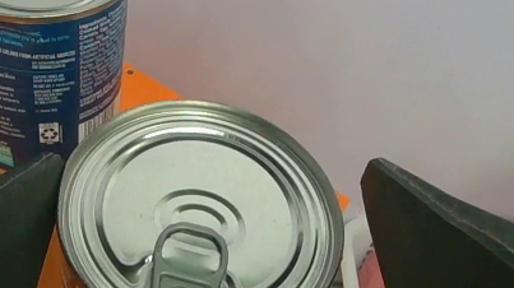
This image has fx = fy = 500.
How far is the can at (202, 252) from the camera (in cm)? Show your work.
Physical size ≈ 7.7 cm
Edge pixels: (64, 252), (339, 252)
Size in the image = 339 - 64 = 275 px
Distance = focal length · physical size / size in the image = 500 · 7.7 / 275 = 14.0 cm
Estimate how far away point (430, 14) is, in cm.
40.3
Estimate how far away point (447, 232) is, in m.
0.093
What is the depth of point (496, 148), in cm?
51.8
